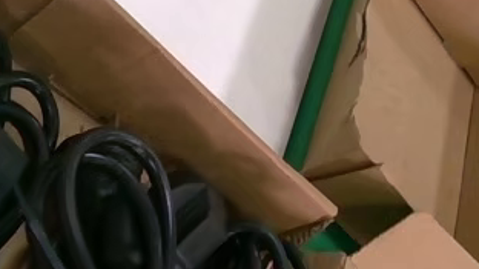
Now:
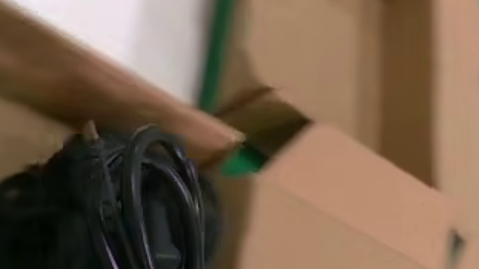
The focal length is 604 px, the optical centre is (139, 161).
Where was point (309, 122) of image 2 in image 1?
[408, 208]
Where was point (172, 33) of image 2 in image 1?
[269, 82]
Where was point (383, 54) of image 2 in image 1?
[469, 145]
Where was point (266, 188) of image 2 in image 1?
out of view
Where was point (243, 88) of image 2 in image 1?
[342, 157]
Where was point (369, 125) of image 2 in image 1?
[447, 218]
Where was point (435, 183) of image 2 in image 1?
out of view
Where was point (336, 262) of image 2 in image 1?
out of view
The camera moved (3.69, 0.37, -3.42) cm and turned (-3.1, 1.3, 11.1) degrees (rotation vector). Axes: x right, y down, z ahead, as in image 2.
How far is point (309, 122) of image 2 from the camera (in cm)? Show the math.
In image 1: (408, 208)
Lens distortion: small
With the camera's turn undone = (408, 208) rotated by (3.1, -1.3, -11.1) degrees = (393, 124)
Disparity in x = 393 - 309 = 84 px
Pixels from centre = 393 - 139 = 254 px
Depth = (focal length * move right - pixels from centre * move ahead) / disparity = (604 * 3.69 - 254 * (-3.42)) / 84 = (2228.76 - (-868.68)) / 84 = 3097.44 / 84 = 36.9 cm
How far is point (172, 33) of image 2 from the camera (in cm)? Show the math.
In image 1: (269, 82)
Lens distortion: small
With the camera's turn undone = (269, 82) rotated by (3.1, -1.3, -11.1) degrees = (235, 27)
Disparity in x = 235 - 172 = 63 px
Pixels from centre = 235 - 139 = 96 px
Depth = (focal length * move right - pixels from centre * move ahead) / disparity = (604 * 3.69 - 96 * (-3.42)) / 63 = (2228.76 - (-328.32)) / 63 = 2557.08 / 63 = 40.6 cm
